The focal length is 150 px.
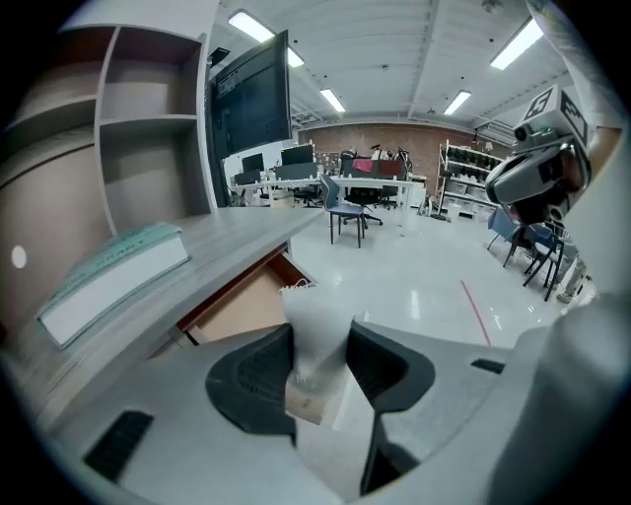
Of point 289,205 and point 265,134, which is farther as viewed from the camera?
point 289,205

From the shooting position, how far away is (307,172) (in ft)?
7.051

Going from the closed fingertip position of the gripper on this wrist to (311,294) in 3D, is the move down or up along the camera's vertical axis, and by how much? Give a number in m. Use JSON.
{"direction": "up", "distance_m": 0.024}

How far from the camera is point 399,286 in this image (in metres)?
1.106

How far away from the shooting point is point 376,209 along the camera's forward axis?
345.8 cm

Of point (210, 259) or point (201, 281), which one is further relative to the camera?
point (210, 259)

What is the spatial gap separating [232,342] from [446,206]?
16.022 ft

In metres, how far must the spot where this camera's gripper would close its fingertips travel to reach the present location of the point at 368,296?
1.053

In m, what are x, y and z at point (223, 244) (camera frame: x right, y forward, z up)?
(-0.109, 0.160, 0.008)

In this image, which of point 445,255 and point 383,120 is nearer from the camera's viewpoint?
point 445,255

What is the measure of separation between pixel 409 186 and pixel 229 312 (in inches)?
86.61

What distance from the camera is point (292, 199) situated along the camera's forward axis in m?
2.924

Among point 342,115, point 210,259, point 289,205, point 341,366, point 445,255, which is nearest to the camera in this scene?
point 341,366

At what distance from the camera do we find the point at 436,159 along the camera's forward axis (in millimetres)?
3205

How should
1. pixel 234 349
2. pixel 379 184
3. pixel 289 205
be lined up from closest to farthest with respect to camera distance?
pixel 234 349, pixel 379 184, pixel 289 205

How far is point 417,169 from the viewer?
3582mm

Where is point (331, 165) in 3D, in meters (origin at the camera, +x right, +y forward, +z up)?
(0.265, 2.158, 1.365)

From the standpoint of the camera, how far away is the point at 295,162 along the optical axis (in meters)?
2.179

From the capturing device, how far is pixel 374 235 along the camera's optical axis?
204.7cm

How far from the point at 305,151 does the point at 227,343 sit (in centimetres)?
253.2

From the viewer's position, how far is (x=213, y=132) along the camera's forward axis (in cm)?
65.3

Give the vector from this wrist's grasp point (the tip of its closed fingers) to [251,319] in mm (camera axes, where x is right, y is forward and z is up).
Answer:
(-109, 105, -55)

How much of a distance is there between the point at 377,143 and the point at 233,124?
4544mm

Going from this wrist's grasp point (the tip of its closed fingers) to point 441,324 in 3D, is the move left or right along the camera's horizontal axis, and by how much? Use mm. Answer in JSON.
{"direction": "right", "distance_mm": 813}

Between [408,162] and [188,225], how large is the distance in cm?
227.4

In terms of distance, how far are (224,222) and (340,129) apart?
5.257 metres

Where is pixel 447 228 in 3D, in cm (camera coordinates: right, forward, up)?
(249.0, 224.9, 43.1)
